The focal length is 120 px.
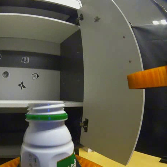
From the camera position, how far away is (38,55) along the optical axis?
67.8 cm

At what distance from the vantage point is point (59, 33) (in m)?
0.635

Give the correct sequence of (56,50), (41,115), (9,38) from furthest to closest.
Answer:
(56,50)
(9,38)
(41,115)

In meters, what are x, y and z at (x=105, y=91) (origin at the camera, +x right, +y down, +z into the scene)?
(0.079, 0.030, 0.405)

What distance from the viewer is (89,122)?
0.440 m

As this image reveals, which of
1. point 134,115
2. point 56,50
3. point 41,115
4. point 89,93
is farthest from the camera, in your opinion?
point 56,50

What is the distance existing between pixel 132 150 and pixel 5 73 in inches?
28.42

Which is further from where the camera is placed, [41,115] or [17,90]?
[17,90]

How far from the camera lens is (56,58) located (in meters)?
0.749

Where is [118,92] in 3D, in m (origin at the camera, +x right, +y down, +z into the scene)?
(0.113, 0.028, 0.361)

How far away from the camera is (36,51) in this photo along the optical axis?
0.677 meters

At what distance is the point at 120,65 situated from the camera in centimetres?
36.3

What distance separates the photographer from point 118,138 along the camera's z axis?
1.053 feet

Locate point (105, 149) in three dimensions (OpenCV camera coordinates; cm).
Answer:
(9.7, 25.6, 34.7)

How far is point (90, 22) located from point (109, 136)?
1.805ft

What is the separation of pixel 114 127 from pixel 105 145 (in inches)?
3.42

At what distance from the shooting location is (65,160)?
0.252ft

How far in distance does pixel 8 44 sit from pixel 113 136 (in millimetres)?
767

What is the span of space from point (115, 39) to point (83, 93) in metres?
0.285

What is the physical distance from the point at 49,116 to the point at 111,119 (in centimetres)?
32.1

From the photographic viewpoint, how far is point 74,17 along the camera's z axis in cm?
62.5

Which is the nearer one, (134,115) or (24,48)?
(134,115)

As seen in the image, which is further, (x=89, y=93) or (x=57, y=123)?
(x=89, y=93)
